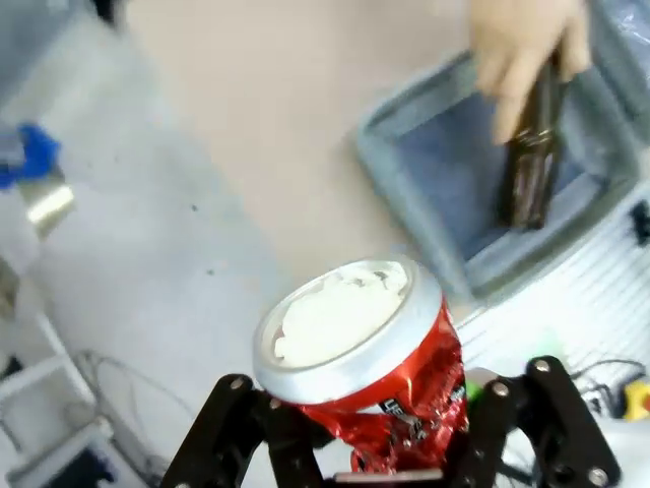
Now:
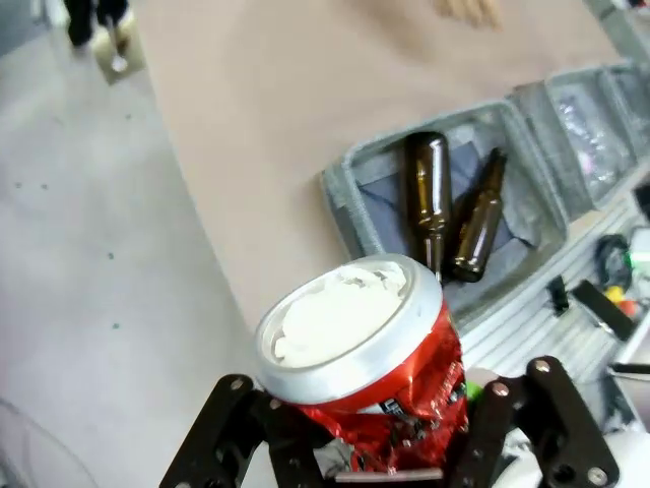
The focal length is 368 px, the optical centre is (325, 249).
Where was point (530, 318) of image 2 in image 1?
[611, 249]
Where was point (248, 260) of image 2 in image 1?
[292, 232]
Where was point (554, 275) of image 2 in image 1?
[636, 200]
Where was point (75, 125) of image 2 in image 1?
[135, 95]
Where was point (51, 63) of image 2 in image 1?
[95, 44]
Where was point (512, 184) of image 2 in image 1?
[575, 115]
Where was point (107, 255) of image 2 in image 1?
[191, 209]
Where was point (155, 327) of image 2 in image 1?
[248, 270]
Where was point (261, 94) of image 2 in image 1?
[279, 55]
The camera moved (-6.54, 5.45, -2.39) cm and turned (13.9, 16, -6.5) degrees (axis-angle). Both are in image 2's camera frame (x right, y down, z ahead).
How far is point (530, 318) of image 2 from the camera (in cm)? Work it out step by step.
Match in image 1: (611, 249)
Lens distortion: too large to triangulate
Estimated depth ≈ 65.3 cm
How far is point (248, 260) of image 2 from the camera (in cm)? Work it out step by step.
Match in image 1: (292, 232)
Lens distortion: small
Corrected for the turn = (292, 232) rotated by (-13.9, -16, 6.5) degrees = (178, 314)
Parallax in x = 178 − 248 = -70 px
Pixels from centre = 178 − 325 = -147 px
Depth = (focal length × move right − pixels from centre × move ahead) ÷ parallax = (368 × (-6.54) − (-147) × (-2.39)) ÷ (-70) = (-2406.72 − 351.33) ÷ (-70) = -2758.05 ÷ (-70) = 39.4 cm
